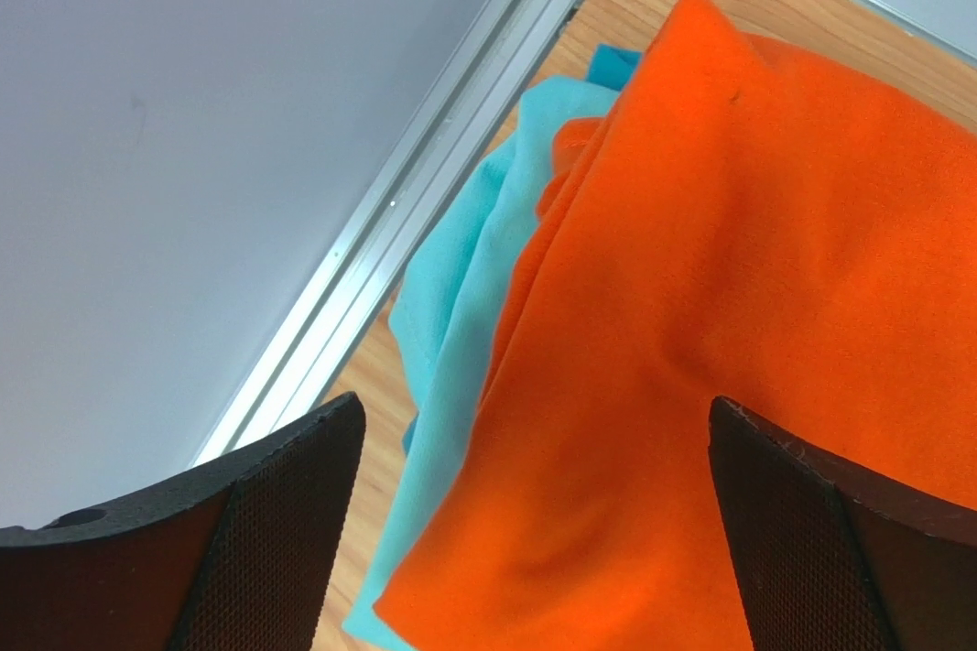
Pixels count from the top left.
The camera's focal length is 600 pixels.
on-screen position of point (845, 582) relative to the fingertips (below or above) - below
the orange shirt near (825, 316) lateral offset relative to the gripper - right by 8.9 centimeters
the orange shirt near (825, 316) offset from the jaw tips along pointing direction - 4.1 centimeters
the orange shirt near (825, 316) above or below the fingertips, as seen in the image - above
